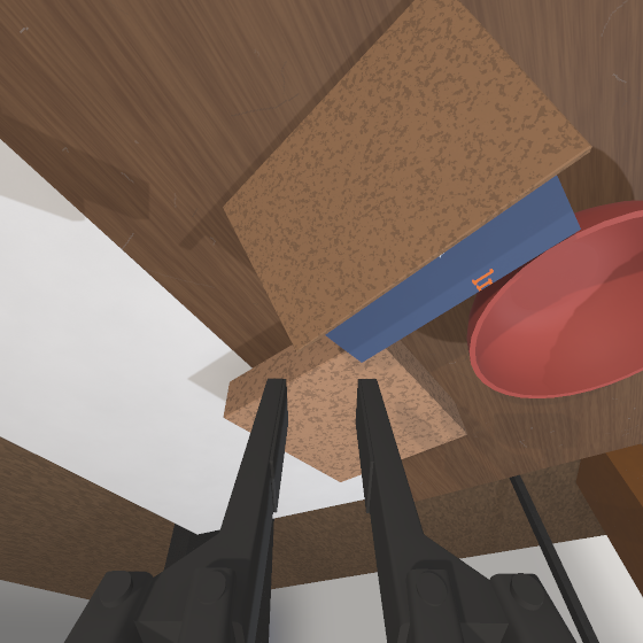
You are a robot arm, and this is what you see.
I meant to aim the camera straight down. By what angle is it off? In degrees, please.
around 42°
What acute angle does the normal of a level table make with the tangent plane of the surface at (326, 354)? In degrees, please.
around 1°
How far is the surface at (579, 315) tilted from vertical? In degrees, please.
around 54°
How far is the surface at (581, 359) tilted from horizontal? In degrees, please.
around 64°
